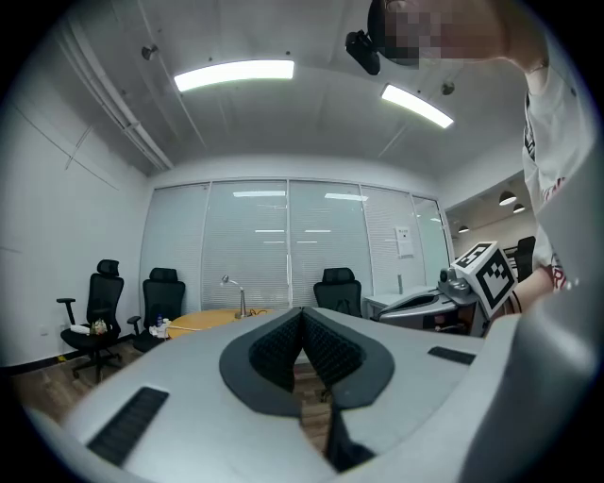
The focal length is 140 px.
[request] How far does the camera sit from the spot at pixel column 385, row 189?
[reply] roughly 2.10 metres
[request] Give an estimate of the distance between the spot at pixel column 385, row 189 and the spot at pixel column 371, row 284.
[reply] roughly 1.56 metres
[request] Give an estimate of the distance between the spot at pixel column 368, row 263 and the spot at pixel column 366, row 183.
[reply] roughly 1.25 metres
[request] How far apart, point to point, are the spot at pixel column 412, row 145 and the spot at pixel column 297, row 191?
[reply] roughly 2.81 metres
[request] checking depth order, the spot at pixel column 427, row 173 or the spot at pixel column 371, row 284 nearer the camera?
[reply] the spot at pixel column 371, row 284
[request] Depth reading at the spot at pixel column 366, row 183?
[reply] roughly 2.05 metres
